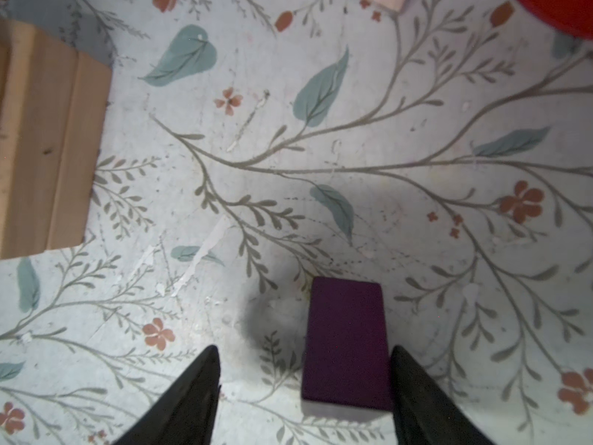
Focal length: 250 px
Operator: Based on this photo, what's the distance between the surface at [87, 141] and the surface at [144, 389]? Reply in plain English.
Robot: Around 106 mm, point to point.
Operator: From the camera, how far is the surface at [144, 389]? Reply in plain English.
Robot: I'd estimate 120 mm.
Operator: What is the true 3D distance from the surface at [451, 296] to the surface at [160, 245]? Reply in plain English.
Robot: The distance is about 126 mm.
